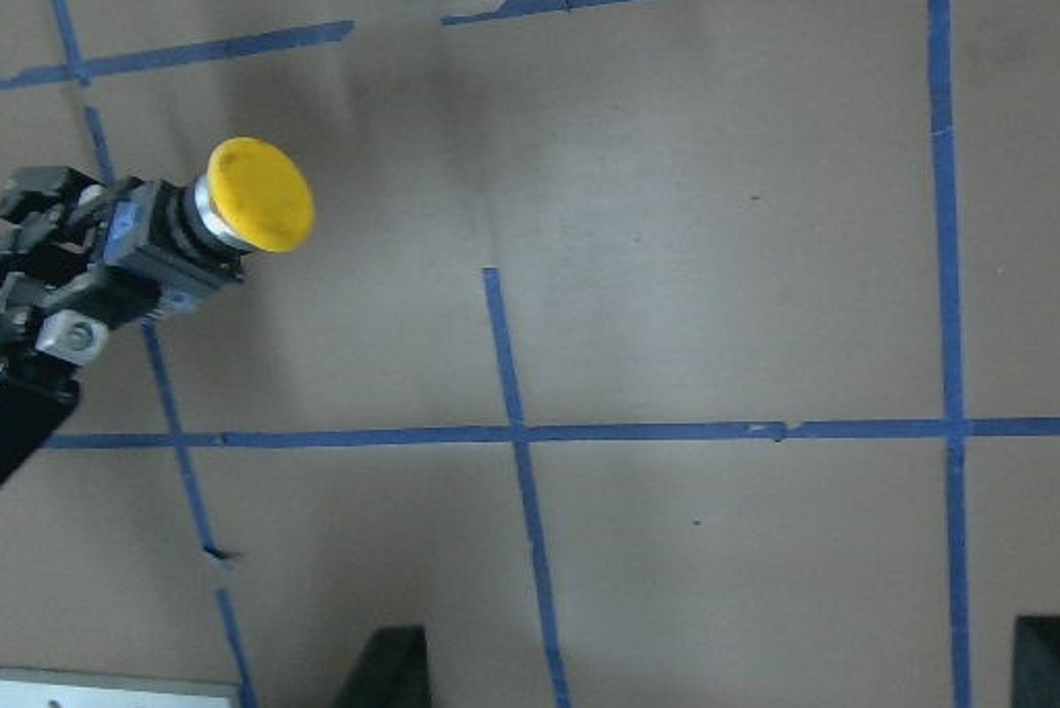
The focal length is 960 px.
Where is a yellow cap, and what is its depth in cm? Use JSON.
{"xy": [258, 187], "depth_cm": 35.8}
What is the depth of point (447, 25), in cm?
50.7
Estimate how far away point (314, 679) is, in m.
0.661
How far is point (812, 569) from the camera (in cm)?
55.0
